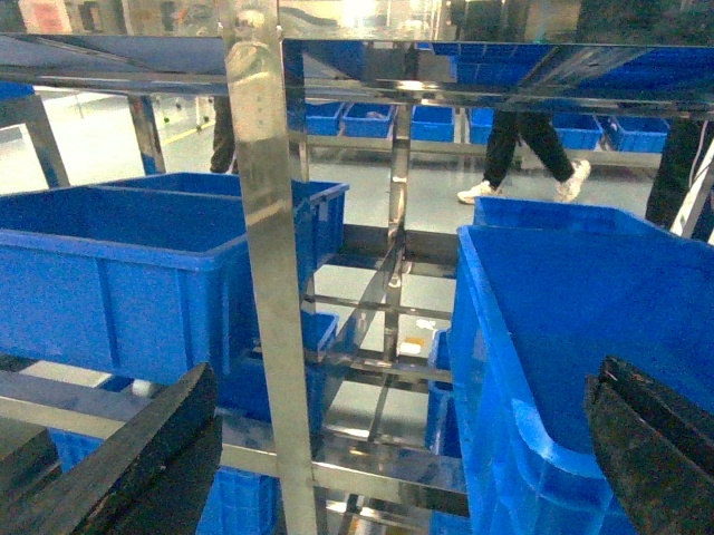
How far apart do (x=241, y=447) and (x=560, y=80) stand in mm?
503

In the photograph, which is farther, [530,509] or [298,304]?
[298,304]

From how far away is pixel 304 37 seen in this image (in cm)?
25.6

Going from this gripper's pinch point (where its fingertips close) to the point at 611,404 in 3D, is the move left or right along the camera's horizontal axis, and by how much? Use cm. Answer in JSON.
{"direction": "right", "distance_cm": 4.1}

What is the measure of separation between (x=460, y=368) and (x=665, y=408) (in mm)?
433

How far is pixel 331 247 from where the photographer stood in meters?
1.058

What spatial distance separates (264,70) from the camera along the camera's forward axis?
0.268 metres

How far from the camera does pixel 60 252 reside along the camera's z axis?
49.3 centimetres

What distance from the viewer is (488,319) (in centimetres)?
37.2

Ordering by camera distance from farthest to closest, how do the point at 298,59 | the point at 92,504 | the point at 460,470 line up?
the point at 460,470 → the point at 298,59 → the point at 92,504

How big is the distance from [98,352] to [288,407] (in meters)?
0.278

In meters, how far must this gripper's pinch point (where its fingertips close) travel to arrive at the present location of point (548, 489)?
0.188

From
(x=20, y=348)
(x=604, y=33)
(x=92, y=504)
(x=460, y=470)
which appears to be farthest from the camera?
(x=20, y=348)

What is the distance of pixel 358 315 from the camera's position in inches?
26.92

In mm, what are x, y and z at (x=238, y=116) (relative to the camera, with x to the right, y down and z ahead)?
(-82, -103, 286)

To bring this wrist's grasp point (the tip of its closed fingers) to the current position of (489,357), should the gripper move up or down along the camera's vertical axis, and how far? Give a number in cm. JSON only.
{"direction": "down", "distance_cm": 3.8}

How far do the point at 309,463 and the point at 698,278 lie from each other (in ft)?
1.785

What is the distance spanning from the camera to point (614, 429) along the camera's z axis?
0.297 feet

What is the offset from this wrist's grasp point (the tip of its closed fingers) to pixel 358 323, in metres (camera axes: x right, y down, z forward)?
(-0.021, 0.047, 0.592)

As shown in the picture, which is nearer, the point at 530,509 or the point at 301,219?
the point at 530,509

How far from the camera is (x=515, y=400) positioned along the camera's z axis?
0.272 m

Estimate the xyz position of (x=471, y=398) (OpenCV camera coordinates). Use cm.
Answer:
(9.8, 11.3, 42.5)

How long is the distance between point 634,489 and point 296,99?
10.85 inches

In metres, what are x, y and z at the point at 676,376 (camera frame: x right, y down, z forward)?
(0.402, 0.127, 0.583)

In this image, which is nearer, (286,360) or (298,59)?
(298,59)

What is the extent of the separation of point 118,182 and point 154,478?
1037 mm

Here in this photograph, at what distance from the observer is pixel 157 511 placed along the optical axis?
0.079 m
